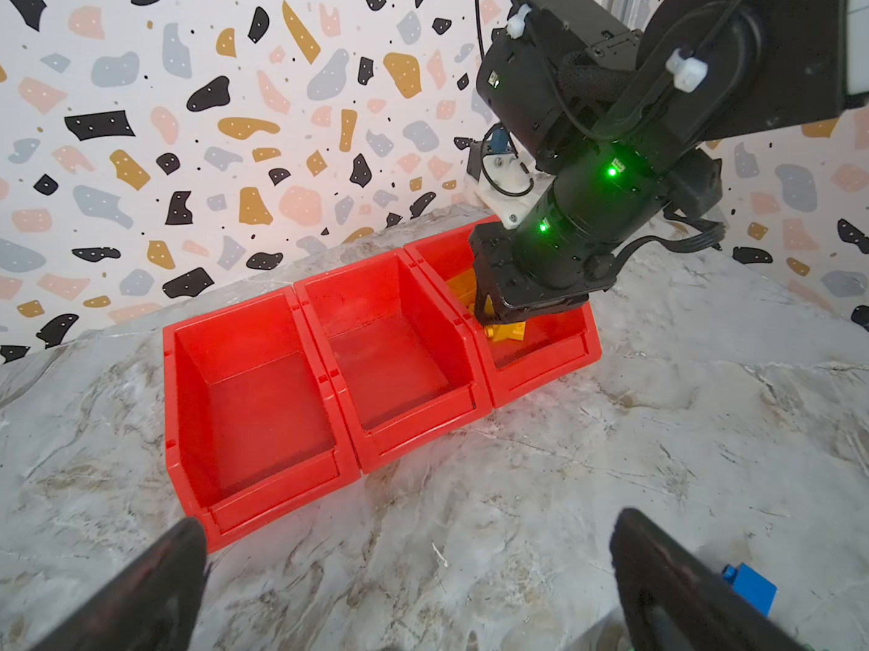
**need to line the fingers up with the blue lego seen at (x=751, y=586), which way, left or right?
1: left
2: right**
2

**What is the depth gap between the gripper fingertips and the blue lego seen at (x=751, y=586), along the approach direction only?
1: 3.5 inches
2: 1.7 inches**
1

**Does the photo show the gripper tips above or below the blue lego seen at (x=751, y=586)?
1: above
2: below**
1

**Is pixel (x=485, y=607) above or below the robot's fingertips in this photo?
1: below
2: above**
1

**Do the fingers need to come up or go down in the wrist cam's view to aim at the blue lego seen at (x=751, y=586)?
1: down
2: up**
1

